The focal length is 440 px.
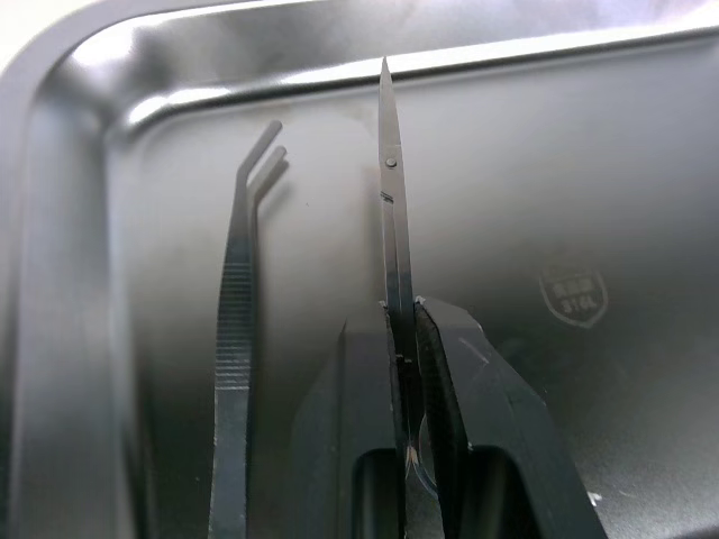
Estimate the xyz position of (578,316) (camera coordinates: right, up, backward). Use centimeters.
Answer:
(6.7, -1.4, -13.4)

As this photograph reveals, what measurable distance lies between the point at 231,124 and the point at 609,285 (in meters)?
0.135

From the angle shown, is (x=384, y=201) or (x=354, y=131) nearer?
(x=384, y=201)

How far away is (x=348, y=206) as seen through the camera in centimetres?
14.9

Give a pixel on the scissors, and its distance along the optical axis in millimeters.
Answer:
[390, 202], 109 millimeters

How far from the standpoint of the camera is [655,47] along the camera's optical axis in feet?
0.576

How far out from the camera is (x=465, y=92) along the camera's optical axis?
0.168 meters

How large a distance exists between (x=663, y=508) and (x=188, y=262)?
146 mm

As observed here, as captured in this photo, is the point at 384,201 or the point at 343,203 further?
the point at 343,203

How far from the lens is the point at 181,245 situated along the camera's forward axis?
0.442 feet

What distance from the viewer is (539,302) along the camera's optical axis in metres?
0.136

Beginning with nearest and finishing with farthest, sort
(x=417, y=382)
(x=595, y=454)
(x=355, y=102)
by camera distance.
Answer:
(x=417, y=382) → (x=595, y=454) → (x=355, y=102)

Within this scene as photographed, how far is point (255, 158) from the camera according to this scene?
0.497ft

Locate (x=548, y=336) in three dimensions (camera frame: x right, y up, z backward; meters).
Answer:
(0.056, -0.020, -0.131)

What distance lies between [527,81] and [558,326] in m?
0.098

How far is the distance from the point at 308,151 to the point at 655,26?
0.480 feet

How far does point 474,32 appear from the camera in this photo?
0.163 metres

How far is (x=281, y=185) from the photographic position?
14.9 centimetres
